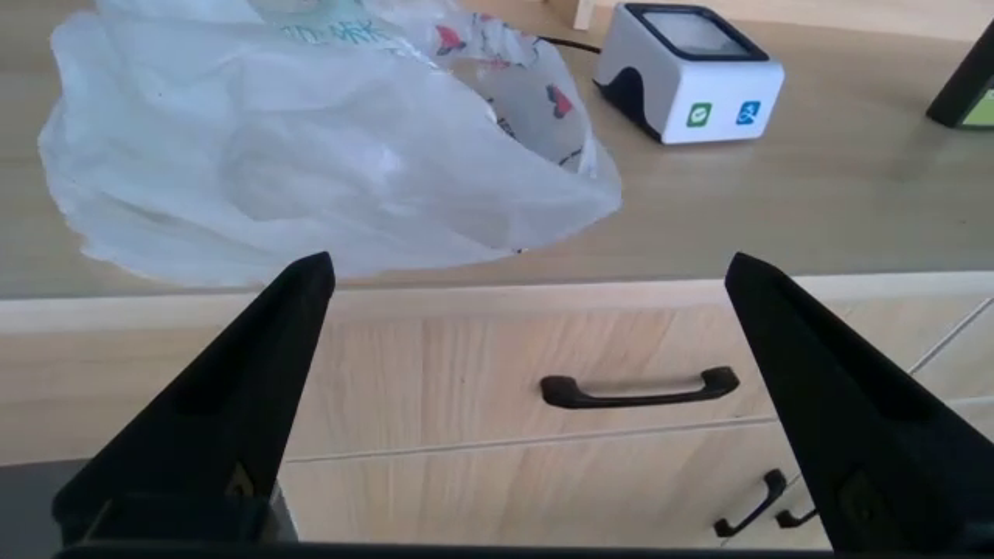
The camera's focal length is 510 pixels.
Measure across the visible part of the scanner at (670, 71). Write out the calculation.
Actual span ~ 13.4 cm
Edge pixels: (601, 49), (776, 105)
Span in pixels = sqrt((776 - 601)**2 + (105 - 49)**2) = 184 px
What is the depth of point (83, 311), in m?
0.20
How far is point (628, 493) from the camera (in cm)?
40.4
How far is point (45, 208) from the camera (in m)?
0.23
